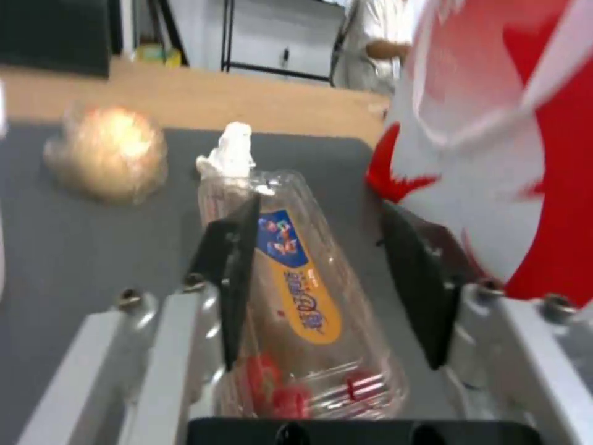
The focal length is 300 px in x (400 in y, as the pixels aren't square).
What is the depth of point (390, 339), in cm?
24.6
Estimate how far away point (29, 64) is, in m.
0.42
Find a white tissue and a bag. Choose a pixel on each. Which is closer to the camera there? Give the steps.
White tissue: pixel (229, 159), depth ≈ 32.1 cm
Bag: pixel (485, 152), depth ≈ 25.9 cm
Depths: 25.9 < 32.1
Answer: bag
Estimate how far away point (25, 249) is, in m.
0.22
